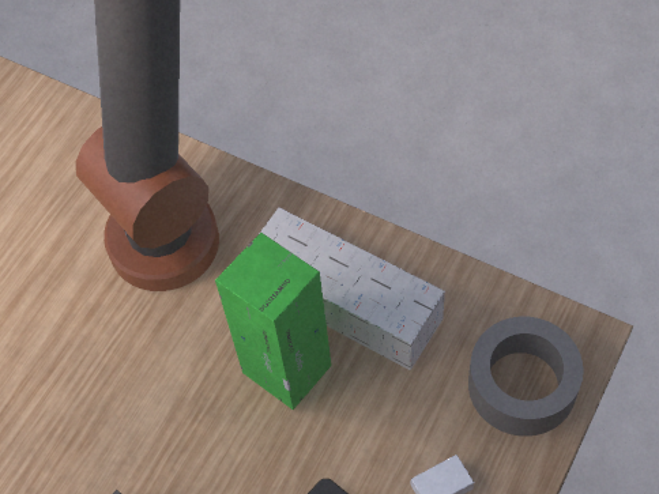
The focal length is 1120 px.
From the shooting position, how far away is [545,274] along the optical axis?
2169 mm

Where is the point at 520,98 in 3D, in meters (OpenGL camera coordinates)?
(0.409, 0.317, -2.388)

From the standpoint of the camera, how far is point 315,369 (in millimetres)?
1173

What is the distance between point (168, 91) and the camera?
1.06 m

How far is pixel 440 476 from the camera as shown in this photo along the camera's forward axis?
1119 mm

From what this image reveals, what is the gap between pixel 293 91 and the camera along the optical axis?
2429 millimetres

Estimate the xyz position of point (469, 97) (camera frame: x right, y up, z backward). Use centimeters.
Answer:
(29.9, 32.1, -239.7)

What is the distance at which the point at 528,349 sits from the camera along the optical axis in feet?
3.92

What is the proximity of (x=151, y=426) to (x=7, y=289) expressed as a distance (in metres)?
0.24

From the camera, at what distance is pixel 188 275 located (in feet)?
4.12

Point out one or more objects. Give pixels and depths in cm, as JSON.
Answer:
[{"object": "block", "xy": [441, 483], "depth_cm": 111.6}, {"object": "box", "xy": [277, 319], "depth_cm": 101.0}]

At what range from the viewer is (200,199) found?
1186mm

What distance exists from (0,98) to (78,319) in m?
0.34
